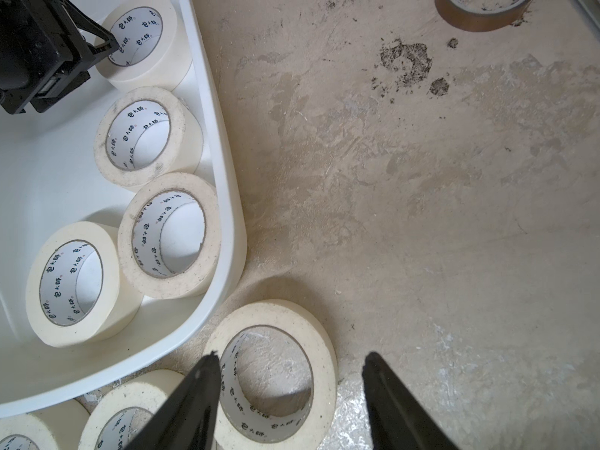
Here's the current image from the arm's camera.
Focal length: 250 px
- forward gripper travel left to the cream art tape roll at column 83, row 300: 0.159 meters
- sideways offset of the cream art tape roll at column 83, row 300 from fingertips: left: 0.237 meters
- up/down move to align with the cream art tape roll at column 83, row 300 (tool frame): down: 0.115 meters
